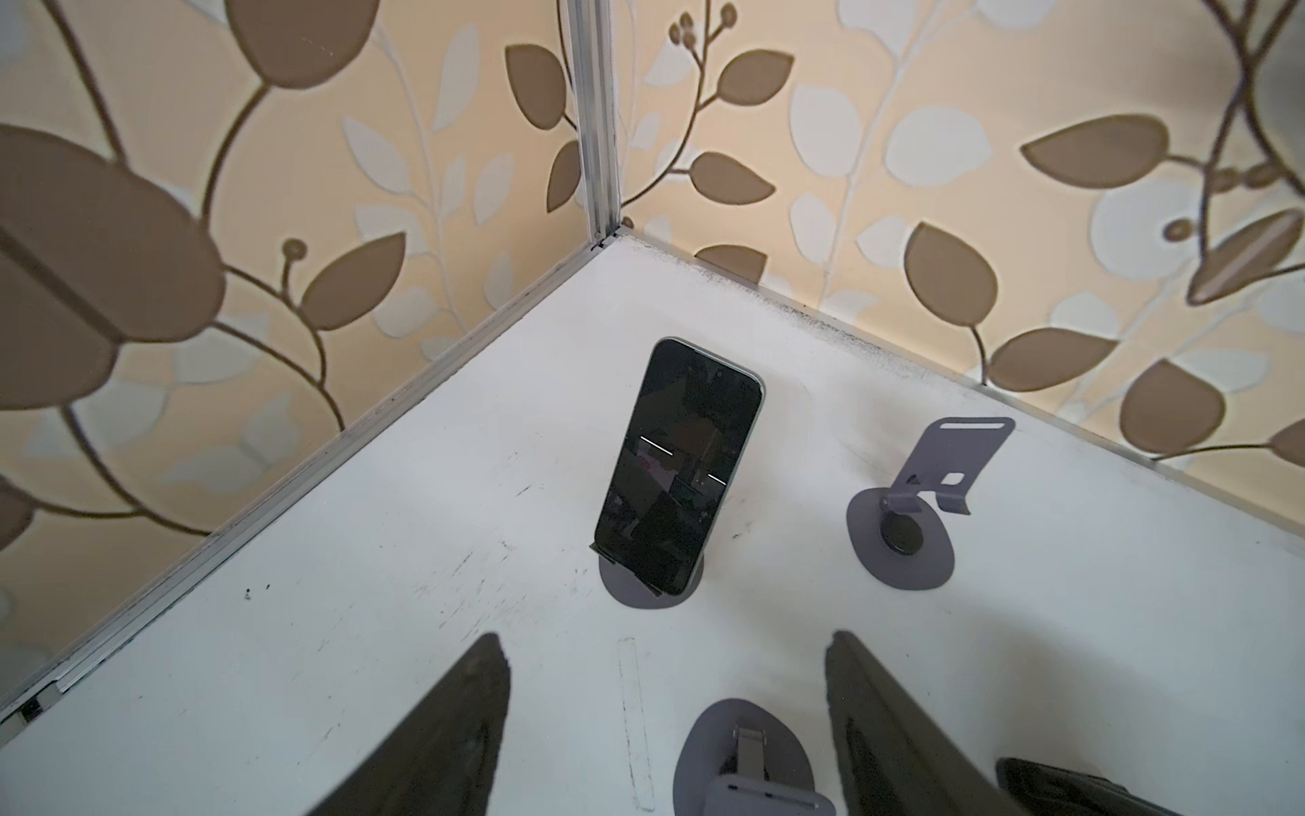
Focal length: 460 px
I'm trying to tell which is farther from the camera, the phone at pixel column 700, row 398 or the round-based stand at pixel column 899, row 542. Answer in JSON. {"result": "round-based stand"}
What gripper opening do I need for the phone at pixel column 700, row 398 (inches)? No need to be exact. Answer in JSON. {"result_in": 3}
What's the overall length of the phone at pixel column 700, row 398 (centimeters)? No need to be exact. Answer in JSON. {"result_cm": 14}
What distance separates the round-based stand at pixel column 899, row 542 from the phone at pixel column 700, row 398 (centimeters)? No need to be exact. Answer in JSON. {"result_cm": 23}
